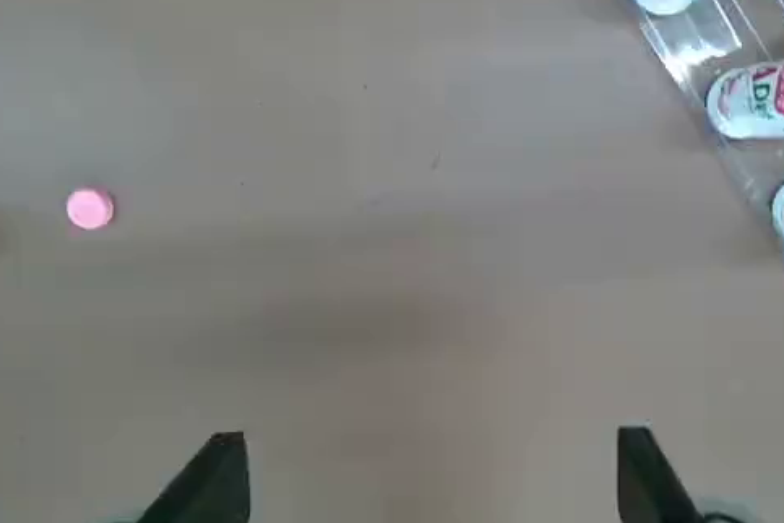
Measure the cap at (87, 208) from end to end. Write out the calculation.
Physical size ≈ 4.9 cm
Endpoints: (65, 208), (114, 208)
Size in the image = 114 − 65 = 49 px
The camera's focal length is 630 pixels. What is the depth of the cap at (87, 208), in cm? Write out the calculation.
Distance = focal length × physical size ÷ size in the image = 630 × 4.9 ÷ 49 = 63.0 cm
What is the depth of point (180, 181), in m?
0.620
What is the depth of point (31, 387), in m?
0.646
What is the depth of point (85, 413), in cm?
64.9
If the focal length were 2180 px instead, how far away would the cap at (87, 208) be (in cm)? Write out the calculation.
Distance = focal length × physical size ÷ size in the image = 2180 × 4.9 ÷ 49 = 218.0 cm
